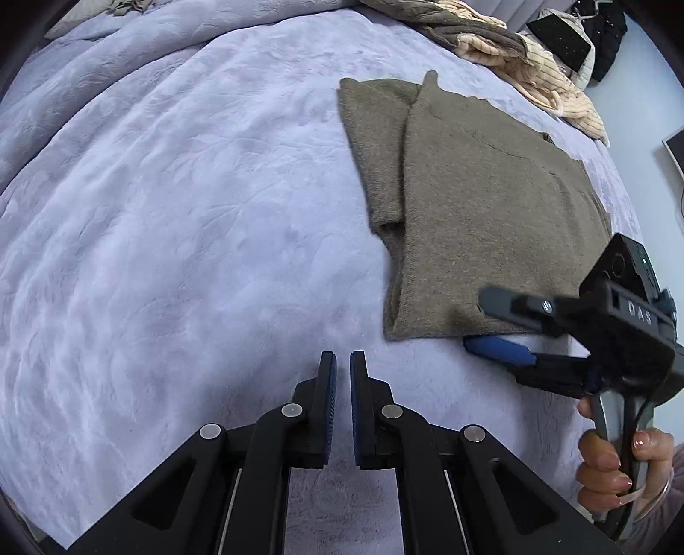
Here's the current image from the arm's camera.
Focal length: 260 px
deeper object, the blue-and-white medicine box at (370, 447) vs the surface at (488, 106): No blue-and-white medicine box in view
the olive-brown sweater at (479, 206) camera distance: 213 millimetres
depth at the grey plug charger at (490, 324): No grey plug charger visible
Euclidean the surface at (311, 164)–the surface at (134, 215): 145 millimetres
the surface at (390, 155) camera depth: 206 millimetres
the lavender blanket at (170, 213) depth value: 154 millimetres
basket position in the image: Not found
